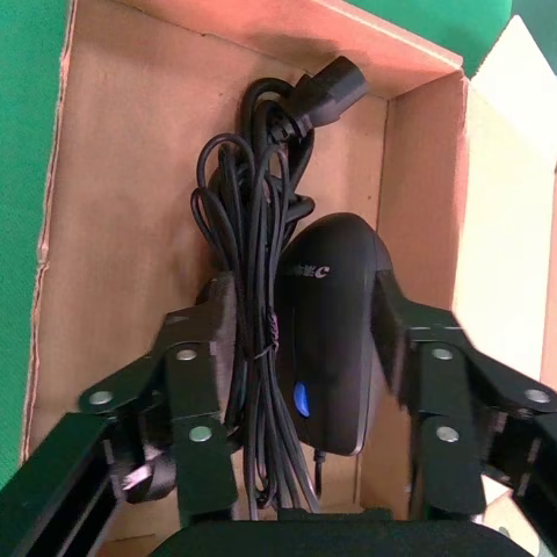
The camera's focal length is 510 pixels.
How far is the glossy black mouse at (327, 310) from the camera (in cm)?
19.7
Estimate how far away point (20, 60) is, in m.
0.180
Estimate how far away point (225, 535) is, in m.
0.069
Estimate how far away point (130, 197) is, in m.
0.201
